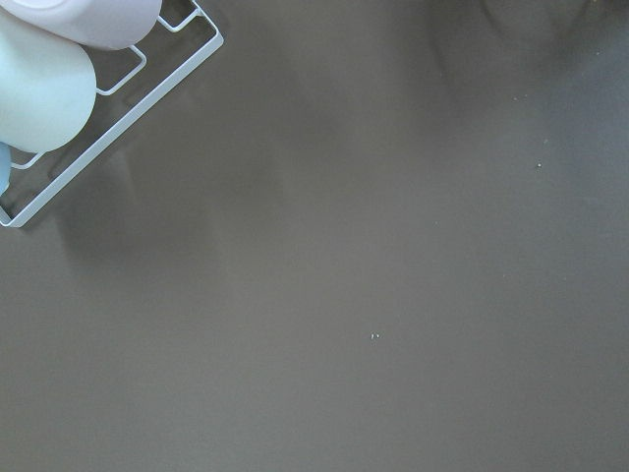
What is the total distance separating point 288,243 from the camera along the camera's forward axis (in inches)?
13.92

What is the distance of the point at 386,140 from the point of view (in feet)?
1.150

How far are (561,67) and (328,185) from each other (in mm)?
195

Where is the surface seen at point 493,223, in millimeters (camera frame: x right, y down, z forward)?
(133, -11, 341)

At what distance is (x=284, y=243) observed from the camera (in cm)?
35.4

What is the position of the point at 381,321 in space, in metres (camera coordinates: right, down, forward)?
(0.050, 0.062, 0.345)

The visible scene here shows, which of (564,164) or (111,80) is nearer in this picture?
(564,164)

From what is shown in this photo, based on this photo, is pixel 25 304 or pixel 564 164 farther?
pixel 25 304

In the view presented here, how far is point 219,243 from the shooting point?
0.358 m

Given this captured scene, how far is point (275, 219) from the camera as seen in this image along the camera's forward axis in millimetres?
355

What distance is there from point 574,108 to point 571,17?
0.070 m

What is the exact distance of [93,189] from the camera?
1.210ft

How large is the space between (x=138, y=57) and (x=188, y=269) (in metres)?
0.176

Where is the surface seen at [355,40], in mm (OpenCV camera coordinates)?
(31, -154, 356)

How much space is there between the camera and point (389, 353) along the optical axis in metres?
0.344

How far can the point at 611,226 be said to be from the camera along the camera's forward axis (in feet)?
1.095

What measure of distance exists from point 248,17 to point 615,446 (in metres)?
0.425

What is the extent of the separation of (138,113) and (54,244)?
126 mm

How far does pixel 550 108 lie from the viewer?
1.119 ft

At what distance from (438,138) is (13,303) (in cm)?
36.4

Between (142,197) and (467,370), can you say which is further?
(142,197)
